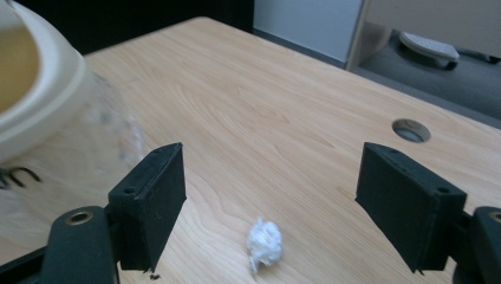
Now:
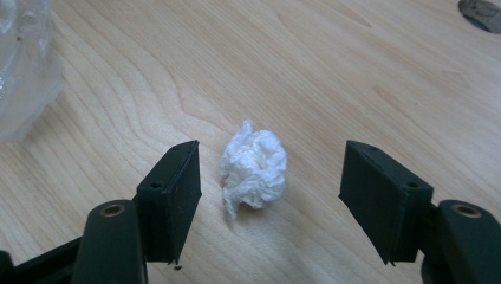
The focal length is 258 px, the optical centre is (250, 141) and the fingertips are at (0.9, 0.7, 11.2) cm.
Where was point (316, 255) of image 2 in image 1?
out of view
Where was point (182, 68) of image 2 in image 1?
[221, 186]
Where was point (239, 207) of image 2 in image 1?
[259, 266]
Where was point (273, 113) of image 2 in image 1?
[275, 209]
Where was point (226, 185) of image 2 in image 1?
[251, 254]
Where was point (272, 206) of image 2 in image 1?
[278, 266]
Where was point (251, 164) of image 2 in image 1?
[263, 241]
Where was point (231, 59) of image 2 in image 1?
[249, 178]
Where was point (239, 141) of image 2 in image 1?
[256, 228]
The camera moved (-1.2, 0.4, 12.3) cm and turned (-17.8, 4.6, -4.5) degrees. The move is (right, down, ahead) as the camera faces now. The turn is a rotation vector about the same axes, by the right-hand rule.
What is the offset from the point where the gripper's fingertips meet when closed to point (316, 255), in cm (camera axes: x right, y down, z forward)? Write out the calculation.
Match in image 1: out of view, so can't triangulate
Estimated depth ≈ 12.3 cm
Right of the camera = (x − centre x) × depth / focal length = (316 − 250) × 12.3 / 258 = 3.1 cm
Down from the camera = (y − centre y) × depth / focal length = (255 − 141) × 12.3 / 258 = 5.4 cm
Offset = (right, down, depth) − fingertips = (3.1, 5.4, 12.3) − (0.9, 0.7, 11.2) = (2.2, 4.7, 1.1) cm
Between the fingers? no
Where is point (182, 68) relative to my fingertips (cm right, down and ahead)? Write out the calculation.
Match in image 1: (221, 186)
Lens distortion: small
With the camera's turn undone = (221, 186) rotated by (17.8, -4.6, 4.5) degrees = (200, 102)
Disparity in y = 102 − 68 = 34 px
Pixels from centre = 102 − 141 = -39 px
Depth = (focal length × move down − pixels from centre × move ahead) / disparity = (258 × 0.4 − (-39) × 12.3) / 34 = (103.2 − (-479.7)) / 34 = 582.9 / 34 = 17.1 cm
Right of the camera = (x − centre x) × depth / focal length = (182 − 250) × 17.1 / 258 = -4.5 cm
Down from the camera = (y − centre y) × depth / focal length = (68 − 141) × 17.1 / 258 = -4.8 cm
Offset = (right, down, depth) − fingertips = (-4.5, -4.8, 17.1) − (0.9, 0.7, 11.2) = (-5.4, -5.5, 5.9) cm
Between the fingers? no
